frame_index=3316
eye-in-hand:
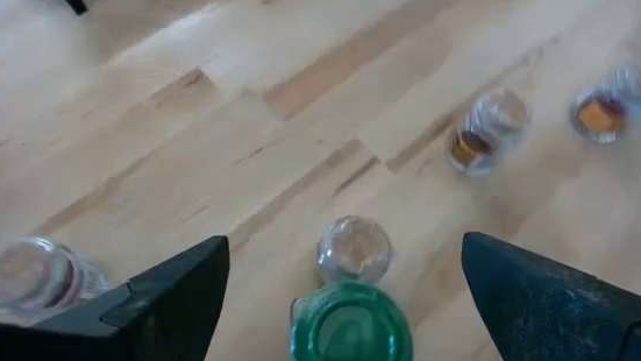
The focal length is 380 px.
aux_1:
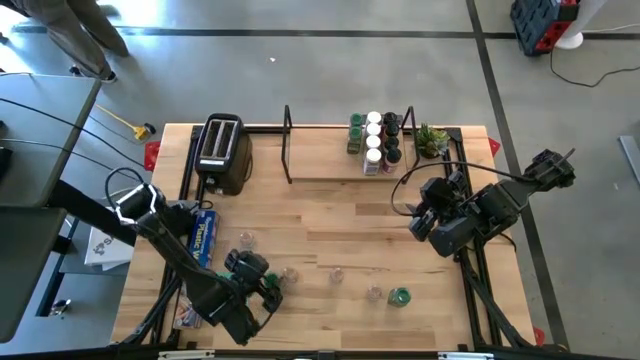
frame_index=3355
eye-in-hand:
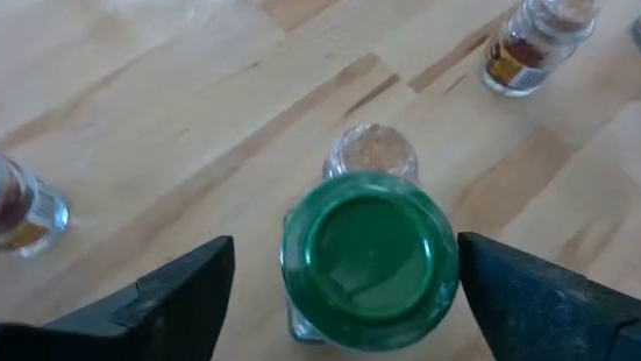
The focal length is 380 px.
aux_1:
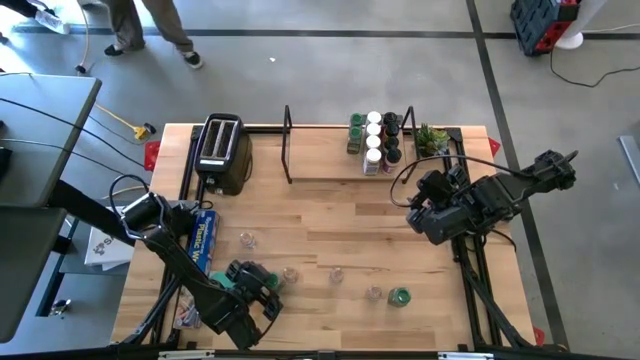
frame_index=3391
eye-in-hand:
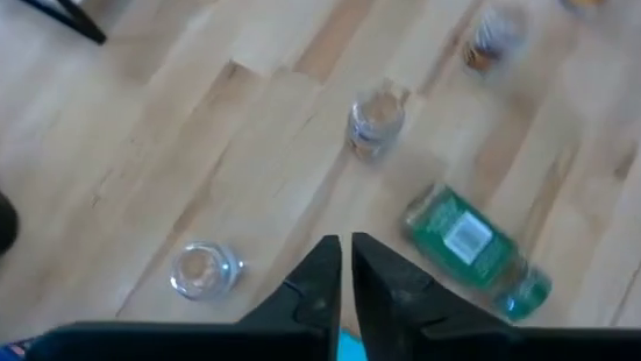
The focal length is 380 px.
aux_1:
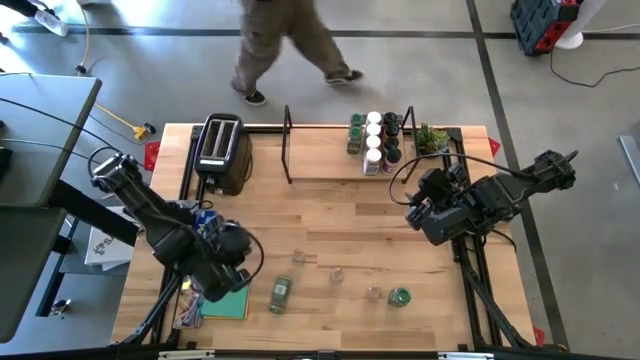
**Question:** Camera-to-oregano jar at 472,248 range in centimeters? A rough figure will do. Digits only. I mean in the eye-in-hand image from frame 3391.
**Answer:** 27

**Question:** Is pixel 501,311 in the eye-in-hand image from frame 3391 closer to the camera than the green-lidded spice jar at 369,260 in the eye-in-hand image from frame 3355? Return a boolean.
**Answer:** False

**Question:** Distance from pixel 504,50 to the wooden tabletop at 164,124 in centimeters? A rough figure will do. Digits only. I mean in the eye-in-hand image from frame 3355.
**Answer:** 20

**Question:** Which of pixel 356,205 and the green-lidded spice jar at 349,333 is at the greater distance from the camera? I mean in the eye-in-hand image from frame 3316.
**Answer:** pixel 356,205

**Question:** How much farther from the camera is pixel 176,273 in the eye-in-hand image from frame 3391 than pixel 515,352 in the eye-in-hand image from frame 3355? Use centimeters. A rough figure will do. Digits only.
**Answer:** 16

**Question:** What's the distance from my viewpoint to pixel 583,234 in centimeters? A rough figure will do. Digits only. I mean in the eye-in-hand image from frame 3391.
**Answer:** 32

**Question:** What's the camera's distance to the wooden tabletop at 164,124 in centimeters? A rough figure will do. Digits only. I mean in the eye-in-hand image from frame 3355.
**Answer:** 22

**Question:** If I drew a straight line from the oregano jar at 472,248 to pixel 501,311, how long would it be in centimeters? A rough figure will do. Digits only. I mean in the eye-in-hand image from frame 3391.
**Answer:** 6

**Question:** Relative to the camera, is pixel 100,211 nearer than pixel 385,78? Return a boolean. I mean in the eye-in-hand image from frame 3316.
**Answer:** True

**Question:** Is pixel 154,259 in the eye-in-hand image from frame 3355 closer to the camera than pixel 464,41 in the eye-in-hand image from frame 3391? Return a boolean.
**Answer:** True

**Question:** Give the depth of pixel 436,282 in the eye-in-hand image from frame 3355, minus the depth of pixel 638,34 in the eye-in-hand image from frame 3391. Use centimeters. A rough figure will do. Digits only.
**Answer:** -27

